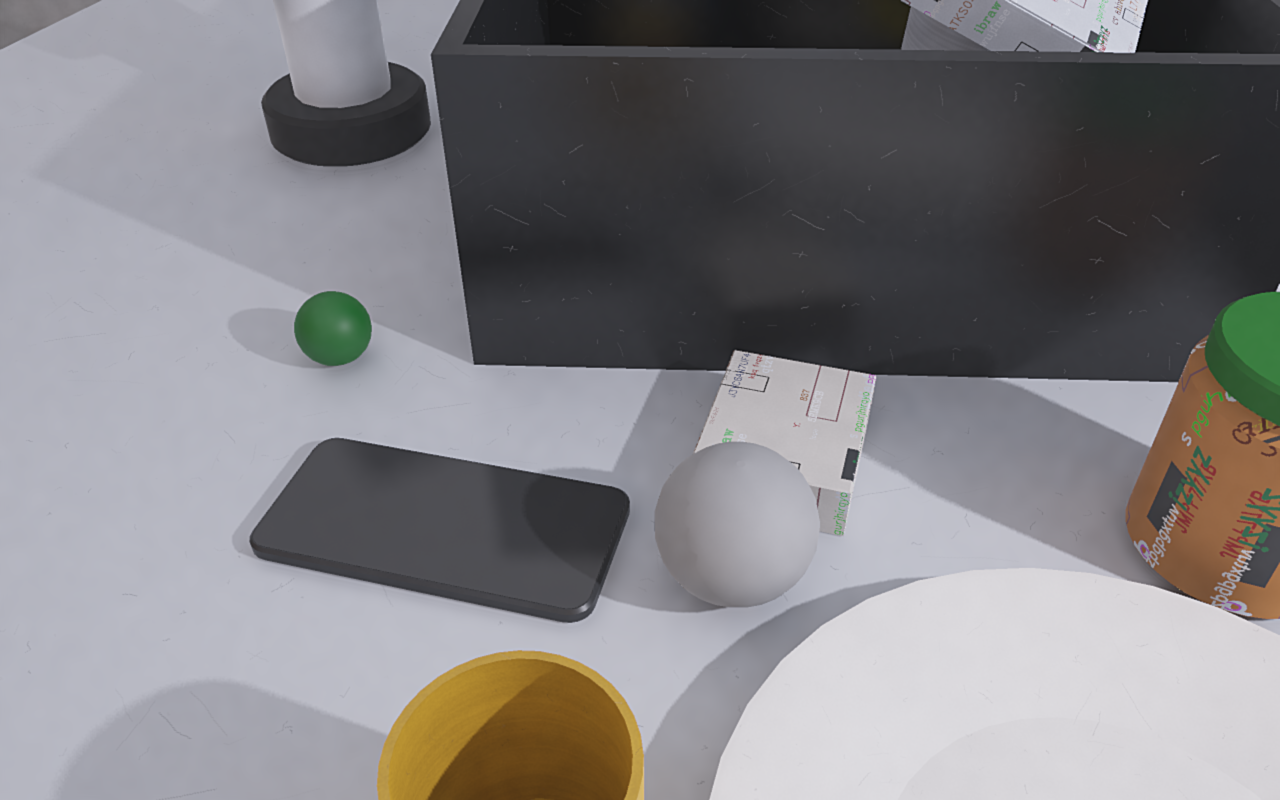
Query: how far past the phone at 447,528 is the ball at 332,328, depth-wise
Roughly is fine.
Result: 8 cm
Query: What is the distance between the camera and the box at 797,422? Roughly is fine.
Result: 47 cm
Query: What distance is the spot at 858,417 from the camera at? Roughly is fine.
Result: 47 cm
